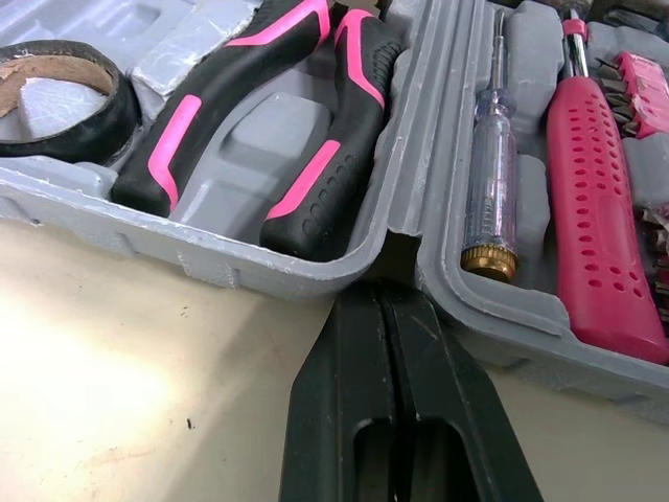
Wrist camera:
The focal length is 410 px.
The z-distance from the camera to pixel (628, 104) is 135 mm.
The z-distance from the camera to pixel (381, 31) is 128 mm.
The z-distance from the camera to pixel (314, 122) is 115 mm.
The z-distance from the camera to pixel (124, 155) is 107 mm.
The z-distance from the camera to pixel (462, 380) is 62 mm.
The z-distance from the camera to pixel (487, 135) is 111 mm.
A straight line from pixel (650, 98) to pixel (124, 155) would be 162 mm long.
